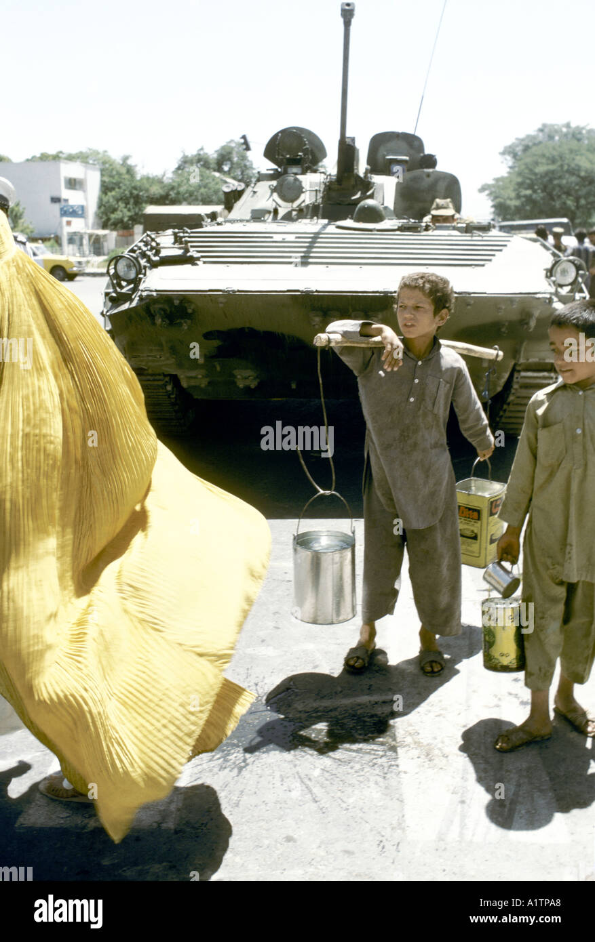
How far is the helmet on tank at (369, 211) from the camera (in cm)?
750.0
